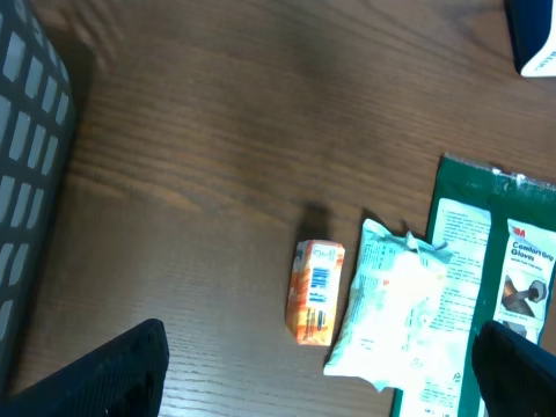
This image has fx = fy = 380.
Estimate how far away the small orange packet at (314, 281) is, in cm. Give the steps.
Actual size ≈ 7.5 cm
Edges: (306, 344), (321, 240)
Apparent size = √((321 − 306)² + (344 − 240)²) = 105 px
Distance = focal length × actual size ÷ apparent size = 380 × 7.5 ÷ 105 = 27.1 cm
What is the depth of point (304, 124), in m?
0.341
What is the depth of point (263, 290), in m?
0.316
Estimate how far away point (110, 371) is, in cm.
7.1
